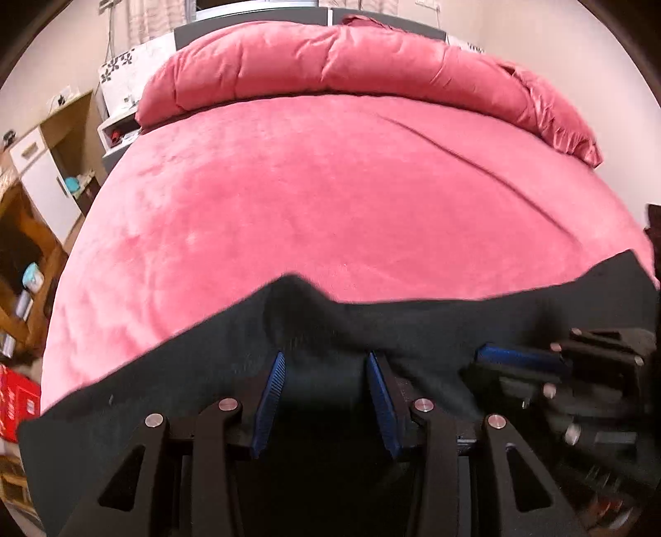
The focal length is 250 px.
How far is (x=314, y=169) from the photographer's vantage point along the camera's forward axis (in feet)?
0.803

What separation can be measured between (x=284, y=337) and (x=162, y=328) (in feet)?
0.314

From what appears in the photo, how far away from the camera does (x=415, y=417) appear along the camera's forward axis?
7.1 cm

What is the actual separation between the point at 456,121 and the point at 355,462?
0.591 m

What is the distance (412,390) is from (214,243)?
6.91 inches

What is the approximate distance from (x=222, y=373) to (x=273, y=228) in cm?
12.2

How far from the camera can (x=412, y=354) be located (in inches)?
4.64

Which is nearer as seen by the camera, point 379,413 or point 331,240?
point 379,413

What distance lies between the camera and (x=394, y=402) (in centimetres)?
7.9

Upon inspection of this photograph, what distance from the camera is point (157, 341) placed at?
14.6 centimetres

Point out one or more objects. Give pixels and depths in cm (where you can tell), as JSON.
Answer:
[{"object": "white cabinet", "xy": [44, 181]}, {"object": "rolled pink duvet", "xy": [351, 61]}, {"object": "red box", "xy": [16, 400]}, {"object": "pink bed", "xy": [309, 186], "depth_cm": 22.7}]

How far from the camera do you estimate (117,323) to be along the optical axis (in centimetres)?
15.2

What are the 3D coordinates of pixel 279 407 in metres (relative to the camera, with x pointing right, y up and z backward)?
(-0.021, -0.055, -0.108)

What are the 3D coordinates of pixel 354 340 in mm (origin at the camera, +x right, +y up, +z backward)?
(14, -25, -120)

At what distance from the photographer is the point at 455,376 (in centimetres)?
11.5

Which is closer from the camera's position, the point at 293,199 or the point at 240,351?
the point at 240,351

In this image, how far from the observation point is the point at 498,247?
19.1 centimetres

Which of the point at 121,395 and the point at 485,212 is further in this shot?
the point at 485,212
